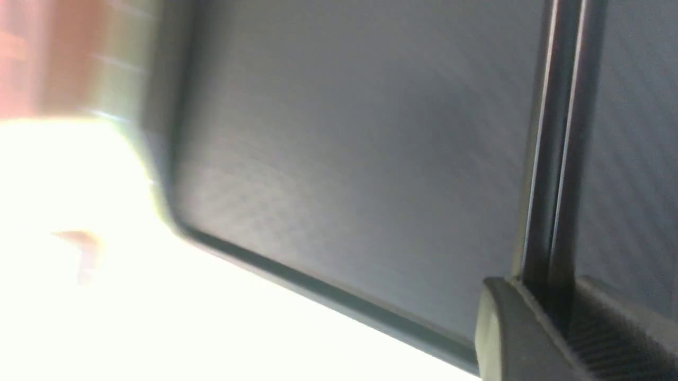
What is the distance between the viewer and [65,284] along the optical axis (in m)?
0.423

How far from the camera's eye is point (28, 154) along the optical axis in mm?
439

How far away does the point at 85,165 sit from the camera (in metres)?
0.417

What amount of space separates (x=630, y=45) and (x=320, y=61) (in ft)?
0.631

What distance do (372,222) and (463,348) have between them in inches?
3.92

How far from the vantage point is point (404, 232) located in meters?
0.320

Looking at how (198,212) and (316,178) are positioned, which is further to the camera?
(198,212)

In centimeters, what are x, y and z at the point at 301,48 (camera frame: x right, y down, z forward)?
(-3.4, -10.8, 34.5)

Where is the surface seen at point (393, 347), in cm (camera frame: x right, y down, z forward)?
(3.0, 10.1, 32.5)

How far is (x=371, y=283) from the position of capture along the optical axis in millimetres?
327

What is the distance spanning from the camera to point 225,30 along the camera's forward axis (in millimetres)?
367

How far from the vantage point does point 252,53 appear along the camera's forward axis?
0.359m

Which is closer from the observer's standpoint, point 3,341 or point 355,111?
point 355,111

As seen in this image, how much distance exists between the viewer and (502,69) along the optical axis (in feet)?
0.979

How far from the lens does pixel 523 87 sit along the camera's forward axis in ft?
0.969

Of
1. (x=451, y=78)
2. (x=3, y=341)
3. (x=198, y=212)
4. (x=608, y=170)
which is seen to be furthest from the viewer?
(x=3, y=341)

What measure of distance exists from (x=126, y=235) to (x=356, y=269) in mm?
203

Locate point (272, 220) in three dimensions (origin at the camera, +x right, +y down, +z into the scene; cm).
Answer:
(-5.6, 1.6, 35.3)

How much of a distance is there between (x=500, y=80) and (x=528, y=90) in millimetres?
18

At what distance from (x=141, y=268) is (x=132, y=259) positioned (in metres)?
0.012

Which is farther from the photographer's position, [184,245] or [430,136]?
[184,245]

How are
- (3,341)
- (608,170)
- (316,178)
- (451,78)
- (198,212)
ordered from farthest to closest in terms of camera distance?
(3,341), (198,212), (316,178), (451,78), (608,170)

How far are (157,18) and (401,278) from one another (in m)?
0.281
